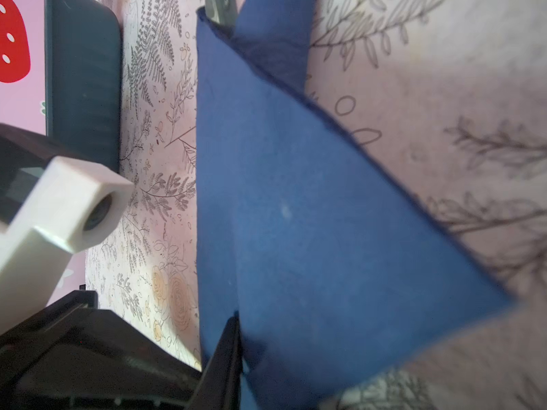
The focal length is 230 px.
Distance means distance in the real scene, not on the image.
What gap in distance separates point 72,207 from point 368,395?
0.379 ft

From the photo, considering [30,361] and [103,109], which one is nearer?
[30,361]

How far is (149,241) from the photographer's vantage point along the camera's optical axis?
0.659ft

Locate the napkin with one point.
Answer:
[301, 212]

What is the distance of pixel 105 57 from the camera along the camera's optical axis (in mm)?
233

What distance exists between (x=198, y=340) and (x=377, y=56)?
16.1 centimetres

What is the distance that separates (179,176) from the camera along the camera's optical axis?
15.6cm

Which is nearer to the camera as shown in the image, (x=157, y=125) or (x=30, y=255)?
(x=30, y=255)

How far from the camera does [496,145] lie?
0.053m

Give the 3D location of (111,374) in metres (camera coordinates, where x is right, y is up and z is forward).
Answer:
(-0.067, -0.065, 0.090)

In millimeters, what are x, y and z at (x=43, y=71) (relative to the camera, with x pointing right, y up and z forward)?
(-529, 286, 473)

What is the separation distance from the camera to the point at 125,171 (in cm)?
24.8

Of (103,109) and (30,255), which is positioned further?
(103,109)

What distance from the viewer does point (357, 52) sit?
0.071 meters

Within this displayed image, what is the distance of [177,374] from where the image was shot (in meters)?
0.105

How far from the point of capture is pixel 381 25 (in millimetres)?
67

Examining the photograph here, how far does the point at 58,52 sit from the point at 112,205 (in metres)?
0.217

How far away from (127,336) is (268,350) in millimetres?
79
